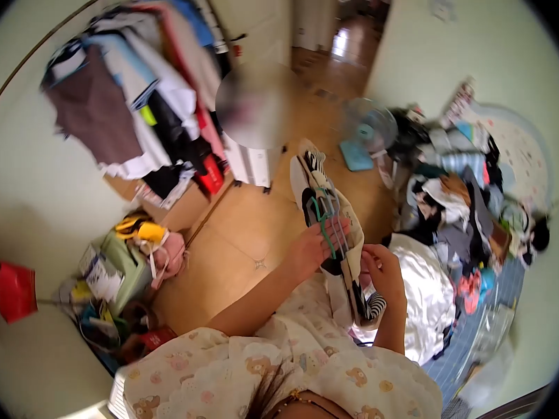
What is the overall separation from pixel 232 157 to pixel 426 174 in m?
1.233

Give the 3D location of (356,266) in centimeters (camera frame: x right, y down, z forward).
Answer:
(15.0, 11.1, 39.2)

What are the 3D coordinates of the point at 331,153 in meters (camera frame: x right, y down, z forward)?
(0.444, -0.480, 1.761)

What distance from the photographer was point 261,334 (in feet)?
1.278

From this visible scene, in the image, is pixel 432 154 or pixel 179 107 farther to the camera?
pixel 432 154

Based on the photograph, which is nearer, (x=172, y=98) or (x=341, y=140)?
(x=172, y=98)

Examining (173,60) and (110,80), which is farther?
(173,60)

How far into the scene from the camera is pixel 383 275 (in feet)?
1.195

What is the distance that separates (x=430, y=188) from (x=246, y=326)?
3.971 feet

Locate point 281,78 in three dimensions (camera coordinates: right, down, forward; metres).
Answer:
(0.026, -1.040, 1.483)

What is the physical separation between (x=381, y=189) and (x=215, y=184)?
1301 millimetres

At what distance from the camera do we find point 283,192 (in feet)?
5.049

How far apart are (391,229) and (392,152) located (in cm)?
55.4

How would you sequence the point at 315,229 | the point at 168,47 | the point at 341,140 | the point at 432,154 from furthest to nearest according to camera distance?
1. the point at 341,140
2. the point at 432,154
3. the point at 168,47
4. the point at 315,229

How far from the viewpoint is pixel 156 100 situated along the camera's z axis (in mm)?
609

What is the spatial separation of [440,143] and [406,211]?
1.812ft

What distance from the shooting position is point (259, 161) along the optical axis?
124.1cm

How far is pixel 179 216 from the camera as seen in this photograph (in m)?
1.325

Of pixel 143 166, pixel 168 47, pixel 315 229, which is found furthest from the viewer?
pixel 143 166

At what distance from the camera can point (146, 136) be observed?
715 mm

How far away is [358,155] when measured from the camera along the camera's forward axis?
5.522 feet

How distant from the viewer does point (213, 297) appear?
1.332 metres

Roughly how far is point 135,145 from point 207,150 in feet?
1.790
